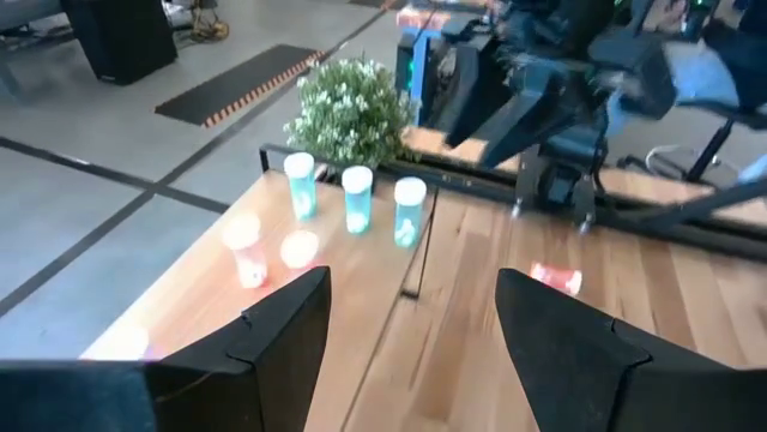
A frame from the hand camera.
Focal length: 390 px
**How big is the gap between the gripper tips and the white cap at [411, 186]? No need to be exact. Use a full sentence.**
From the end effector fingertips to the white cap at [411, 186] it is 240 mm.

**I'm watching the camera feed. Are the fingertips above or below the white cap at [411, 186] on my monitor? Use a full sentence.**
In the photo, the fingertips are below the white cap at [411, 186].

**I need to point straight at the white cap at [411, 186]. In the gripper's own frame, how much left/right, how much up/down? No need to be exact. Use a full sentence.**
The sideways and vertical offset from the gripper's axis to the white cap at [411, 186] is 12 mm to the right and 35 mm down.

